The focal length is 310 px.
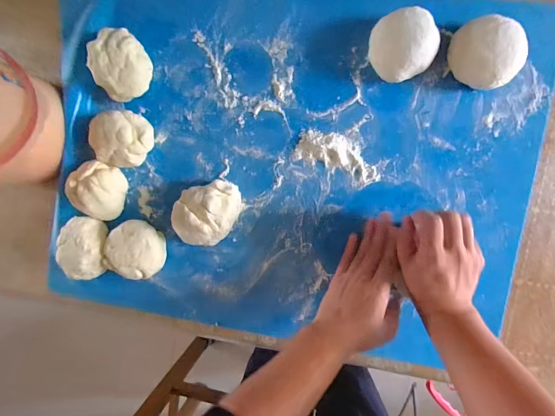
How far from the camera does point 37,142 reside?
416mm

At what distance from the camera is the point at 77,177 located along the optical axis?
43.7 cm

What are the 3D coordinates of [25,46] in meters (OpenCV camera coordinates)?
(-0.432, -0.278, 0.523)

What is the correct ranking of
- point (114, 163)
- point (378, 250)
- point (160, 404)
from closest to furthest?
1. point (378, 250)
2. point (114, 163)
3. point (160, 404)

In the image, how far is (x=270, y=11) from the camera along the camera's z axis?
0.42 meters

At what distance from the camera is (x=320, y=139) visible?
1.380ft

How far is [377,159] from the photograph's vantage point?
0.42 m

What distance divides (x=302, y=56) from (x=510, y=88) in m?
0.27

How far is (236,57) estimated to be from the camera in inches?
16.96

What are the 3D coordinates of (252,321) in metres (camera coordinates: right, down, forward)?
(-0.038, 0.174, 0.468)

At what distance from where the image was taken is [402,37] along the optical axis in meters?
0.36

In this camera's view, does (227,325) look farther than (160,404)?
No

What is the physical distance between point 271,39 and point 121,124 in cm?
23.7

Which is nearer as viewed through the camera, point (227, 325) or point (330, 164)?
point (330, 164)

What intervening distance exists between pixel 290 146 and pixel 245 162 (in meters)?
0.07

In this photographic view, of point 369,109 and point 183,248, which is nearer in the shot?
point 369,109

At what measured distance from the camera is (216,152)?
17.64 inches

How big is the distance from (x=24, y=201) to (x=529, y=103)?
0.77 metres

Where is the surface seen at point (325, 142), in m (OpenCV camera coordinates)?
(0.066, -0.090, 0.418)

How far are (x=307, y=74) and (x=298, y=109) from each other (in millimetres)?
48

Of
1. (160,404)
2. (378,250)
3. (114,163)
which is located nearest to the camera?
(378,250)

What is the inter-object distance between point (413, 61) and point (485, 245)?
0.26 m

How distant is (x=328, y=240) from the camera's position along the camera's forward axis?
0.44m
